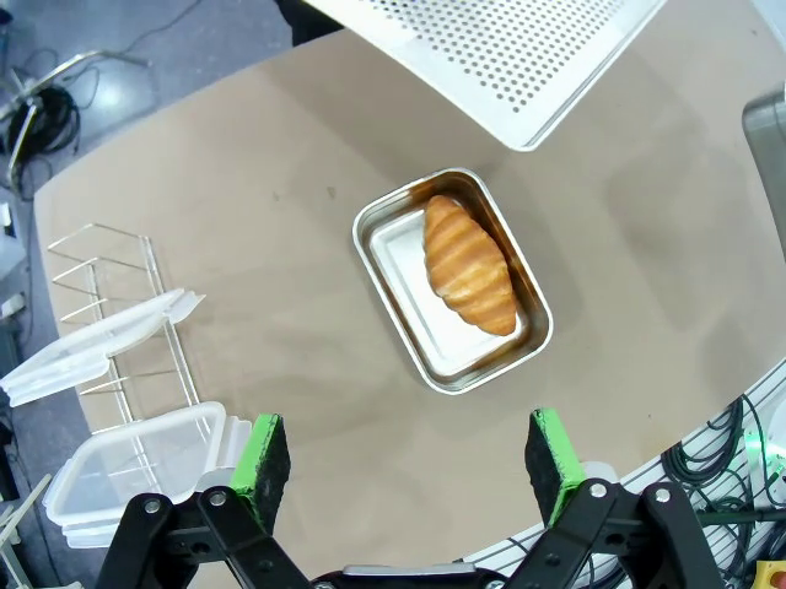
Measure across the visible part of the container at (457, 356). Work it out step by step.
Real size ≈ 18.8 cm
Edges: (405, 186), (501, 372)
Size in the image = √((501 - 405)² + (372 - 186)²) = 209 px
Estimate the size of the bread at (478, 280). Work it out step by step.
Real size ≈ 12.2 cm
Edges: (425, 225), (515, 319)
Size in the image = √((515 - 425)² + (319 - 225)²) = 130 px
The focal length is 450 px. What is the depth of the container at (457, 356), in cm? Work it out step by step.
Depth = focal length × real size / size in the image = 450 × 18.8 / 209 = 40.5 cm
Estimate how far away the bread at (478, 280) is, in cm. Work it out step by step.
Depth = focal length × real size / size in the image = 450 × 12.2 / 130 = 42.2 cm
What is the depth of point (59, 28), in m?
1.45
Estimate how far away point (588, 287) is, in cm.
43.4
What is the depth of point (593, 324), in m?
0.43
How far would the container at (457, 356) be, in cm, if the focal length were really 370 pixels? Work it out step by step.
Depth = focal length × real size / size in the image = 370 × 18.8 / 209 = 33.3 cm
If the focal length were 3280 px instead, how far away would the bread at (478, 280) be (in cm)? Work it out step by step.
Depth = focal length × real size / size in the image = 3280 × 12.2 / 130 = 307.8 cm
